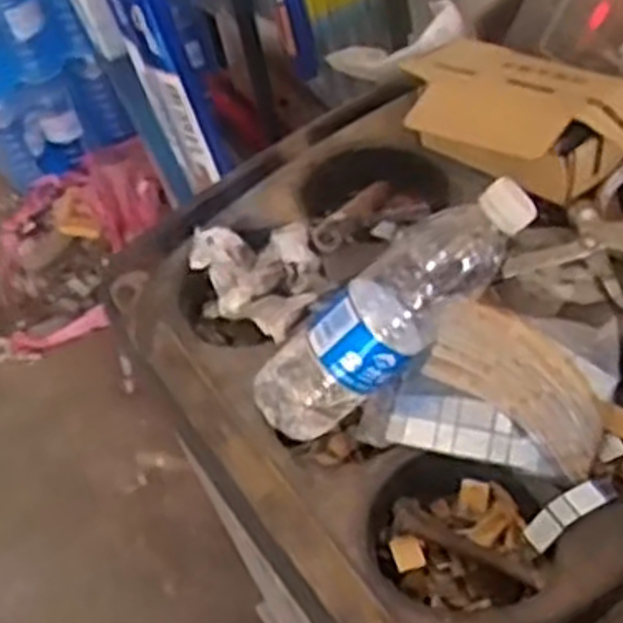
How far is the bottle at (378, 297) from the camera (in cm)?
66.0
